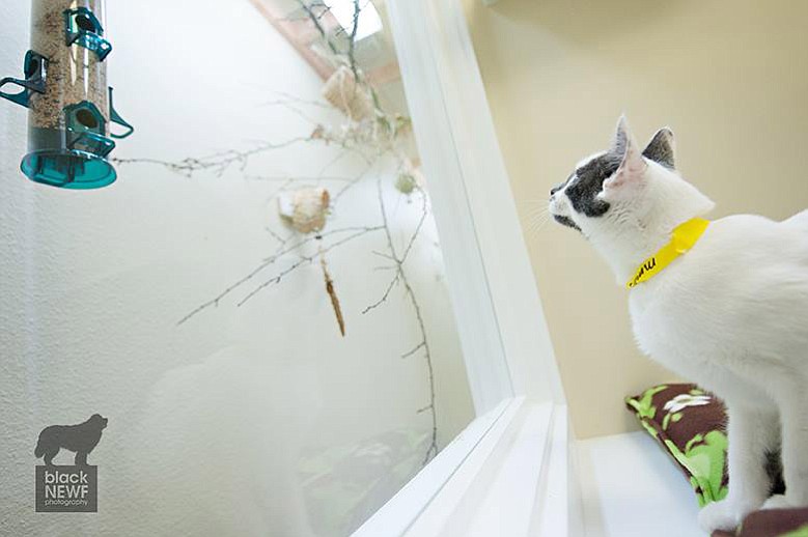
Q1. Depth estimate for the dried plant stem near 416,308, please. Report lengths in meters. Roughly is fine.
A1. 0.89 m

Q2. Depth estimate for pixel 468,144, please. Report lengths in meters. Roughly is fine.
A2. 0.92 m

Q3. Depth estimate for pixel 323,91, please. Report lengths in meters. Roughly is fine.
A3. 0.88 m

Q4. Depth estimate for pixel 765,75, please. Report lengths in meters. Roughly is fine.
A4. 0.95 m

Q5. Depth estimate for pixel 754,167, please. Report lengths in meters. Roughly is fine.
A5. 0.93 m

